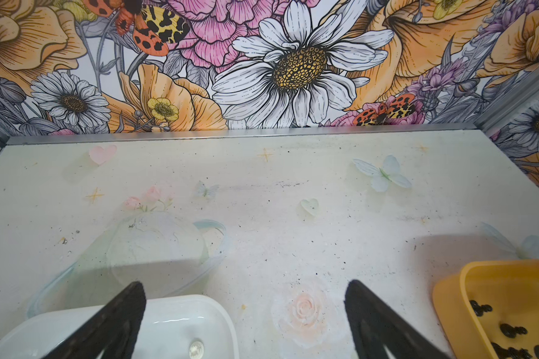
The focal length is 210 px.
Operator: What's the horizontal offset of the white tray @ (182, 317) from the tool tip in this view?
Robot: left by 8.0 cm
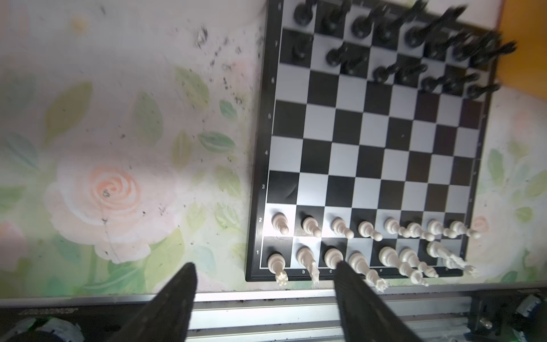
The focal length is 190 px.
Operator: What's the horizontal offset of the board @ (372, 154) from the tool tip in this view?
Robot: right by 11.8 cm
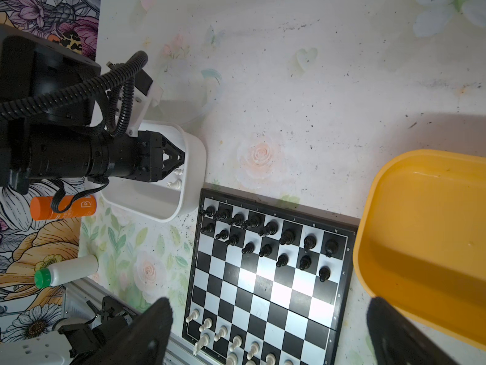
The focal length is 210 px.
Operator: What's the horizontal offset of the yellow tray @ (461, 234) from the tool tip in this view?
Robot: right by 23.3 cm
